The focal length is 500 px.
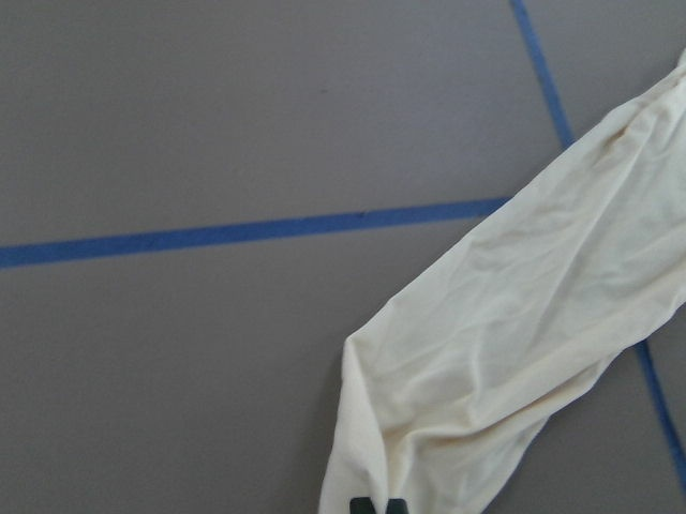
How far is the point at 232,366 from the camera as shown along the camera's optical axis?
0.725 ft

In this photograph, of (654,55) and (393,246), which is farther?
(654,55)

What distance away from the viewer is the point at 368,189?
264mm

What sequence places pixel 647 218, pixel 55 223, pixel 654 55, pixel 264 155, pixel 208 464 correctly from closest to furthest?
pixel 208 464 → pixel 55 223 → pixel 264 155 → pixel 647 218 → pixel 654 55

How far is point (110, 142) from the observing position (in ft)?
0.815

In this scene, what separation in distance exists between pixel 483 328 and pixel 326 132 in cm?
13.2

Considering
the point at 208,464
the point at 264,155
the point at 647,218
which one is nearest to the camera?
the point at 208,464

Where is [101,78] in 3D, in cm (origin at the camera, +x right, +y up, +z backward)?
(-12.7, 9.5, -26.0)

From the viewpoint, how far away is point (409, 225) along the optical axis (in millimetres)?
261

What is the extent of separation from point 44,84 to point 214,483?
0.213 m

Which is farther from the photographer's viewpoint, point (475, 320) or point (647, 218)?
point (647, 218)

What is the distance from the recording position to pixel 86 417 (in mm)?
204

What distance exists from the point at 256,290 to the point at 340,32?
0.555 ft

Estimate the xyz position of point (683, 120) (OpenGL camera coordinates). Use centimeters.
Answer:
(21.6, 8.9, -31.5)

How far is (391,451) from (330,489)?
3.2 centimetres

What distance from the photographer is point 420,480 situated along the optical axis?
0.695ft

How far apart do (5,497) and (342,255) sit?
170 millimetres

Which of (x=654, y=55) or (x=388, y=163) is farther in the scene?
(x=654, y=55)

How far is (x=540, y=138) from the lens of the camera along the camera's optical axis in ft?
0.973

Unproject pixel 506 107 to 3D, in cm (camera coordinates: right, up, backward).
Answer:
(9.8, 9.2, -30.1)

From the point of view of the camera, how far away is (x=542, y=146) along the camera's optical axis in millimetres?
295

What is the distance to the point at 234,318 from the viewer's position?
0.228 metres

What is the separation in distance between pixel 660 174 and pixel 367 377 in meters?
0.220
